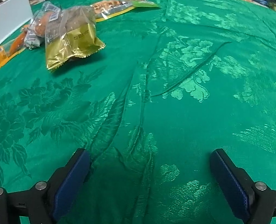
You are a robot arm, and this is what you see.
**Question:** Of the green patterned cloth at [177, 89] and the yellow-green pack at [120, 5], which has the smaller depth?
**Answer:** Should be the green patterned cloth.

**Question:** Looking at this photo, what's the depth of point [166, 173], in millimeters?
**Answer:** Looks like 110 mm.

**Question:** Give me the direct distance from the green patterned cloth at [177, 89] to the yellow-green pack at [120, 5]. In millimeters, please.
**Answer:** Just about 244 mm.

